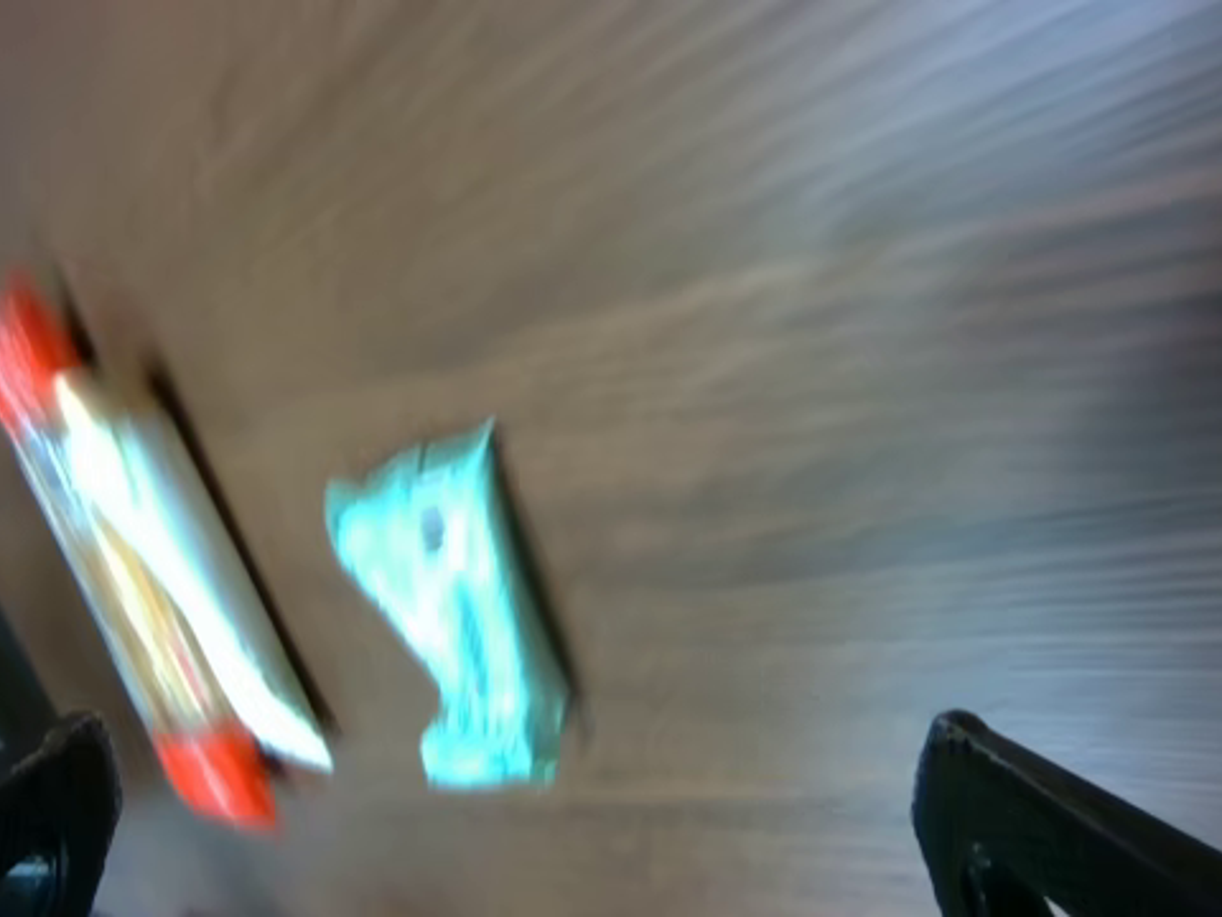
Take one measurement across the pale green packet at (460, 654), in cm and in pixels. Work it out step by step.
Real size ≈ 12.5 cm
Edge pixels: (404, 455), (498, 786)
Size in pixels = √((498 - 404)² + (786 - 455)²) = 344 px
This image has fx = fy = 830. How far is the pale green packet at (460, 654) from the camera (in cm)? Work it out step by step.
Distance from the camera = focal length · real size / size in pixels = 830 · 12.5 / 344 = 30.2 cm
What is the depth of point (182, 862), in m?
0.631
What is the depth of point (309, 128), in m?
0.283
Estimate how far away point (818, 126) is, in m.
0.191
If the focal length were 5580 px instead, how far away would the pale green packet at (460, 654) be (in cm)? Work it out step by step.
Distance from the camera = focal length · real size / size in pixels = 5580 · 12.5 / 344 = 202.8 cm
